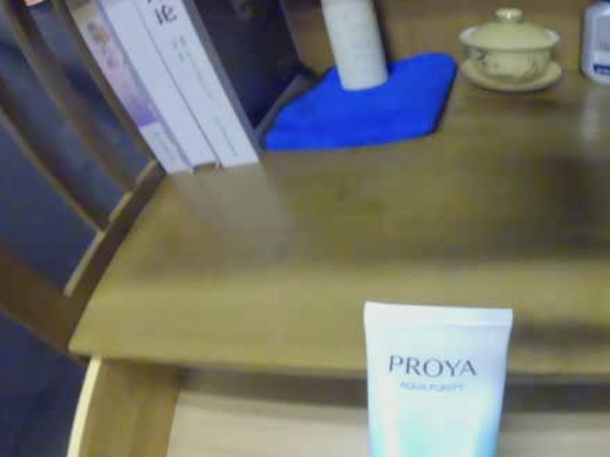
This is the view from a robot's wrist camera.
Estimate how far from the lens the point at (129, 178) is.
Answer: ~378mm
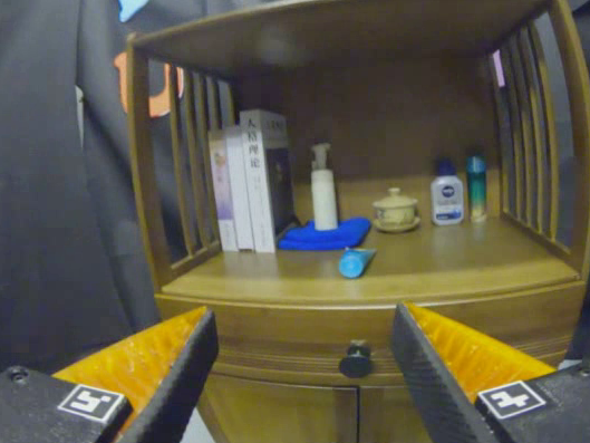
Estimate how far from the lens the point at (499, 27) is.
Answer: ~386mm
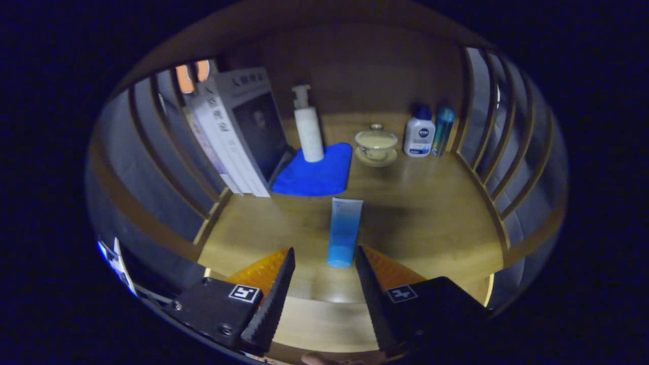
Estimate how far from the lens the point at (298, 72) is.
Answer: ~240mm
